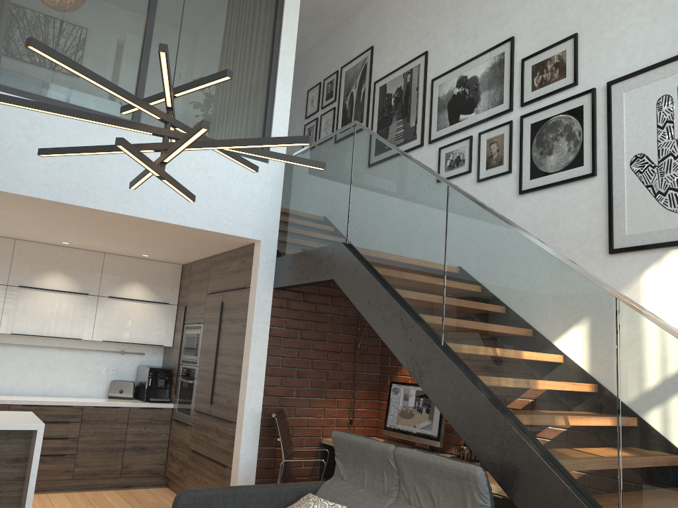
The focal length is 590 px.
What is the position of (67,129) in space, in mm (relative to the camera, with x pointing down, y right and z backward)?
(-915, -1998, -4326)

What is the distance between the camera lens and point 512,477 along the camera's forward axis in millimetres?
2703

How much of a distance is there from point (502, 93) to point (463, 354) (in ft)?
8.46

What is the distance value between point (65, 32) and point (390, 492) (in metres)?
3.99

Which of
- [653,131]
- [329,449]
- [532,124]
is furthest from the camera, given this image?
[329,449]

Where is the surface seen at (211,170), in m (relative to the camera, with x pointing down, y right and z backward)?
(-0.69, -1.07, -4.91)

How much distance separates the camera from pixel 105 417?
5921 mm

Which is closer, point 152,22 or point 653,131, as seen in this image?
point 653,131

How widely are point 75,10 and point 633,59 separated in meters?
4.06

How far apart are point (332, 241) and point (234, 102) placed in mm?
1657

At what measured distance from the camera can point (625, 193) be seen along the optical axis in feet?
12.3

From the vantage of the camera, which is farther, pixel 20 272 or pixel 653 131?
pixel 20 272

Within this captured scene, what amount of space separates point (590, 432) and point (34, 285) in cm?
543

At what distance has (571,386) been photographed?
257 cm

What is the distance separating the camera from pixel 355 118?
671cm

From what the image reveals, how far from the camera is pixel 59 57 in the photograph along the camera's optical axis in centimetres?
167

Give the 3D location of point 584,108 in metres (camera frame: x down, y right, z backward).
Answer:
(-1.02, 1.72, -4.11)

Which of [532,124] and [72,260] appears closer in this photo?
[532,124]

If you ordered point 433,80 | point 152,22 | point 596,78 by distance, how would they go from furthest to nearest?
point 433,80, point 152,22, point 596,78

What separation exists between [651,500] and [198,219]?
12.1ft

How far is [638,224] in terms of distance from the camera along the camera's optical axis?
3.64 metres

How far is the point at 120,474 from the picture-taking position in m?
5.95

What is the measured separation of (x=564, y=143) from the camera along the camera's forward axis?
421 cm
